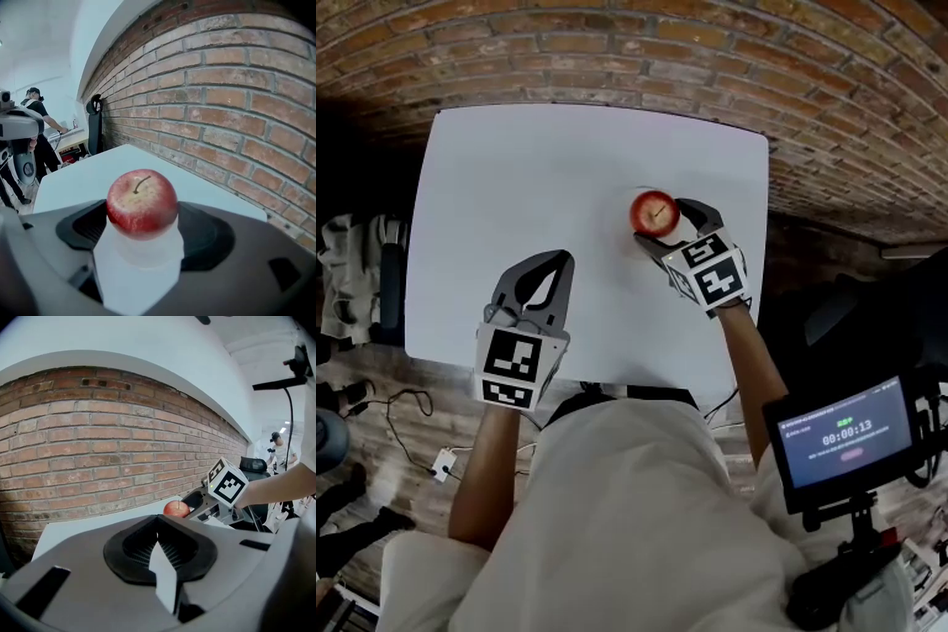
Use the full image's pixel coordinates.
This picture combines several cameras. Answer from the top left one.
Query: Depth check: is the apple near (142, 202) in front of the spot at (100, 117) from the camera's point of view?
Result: yes
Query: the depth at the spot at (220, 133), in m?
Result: ~0.252 m
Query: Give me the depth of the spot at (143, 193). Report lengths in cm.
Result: ~7.3 cm
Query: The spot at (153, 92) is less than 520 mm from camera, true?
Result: yes
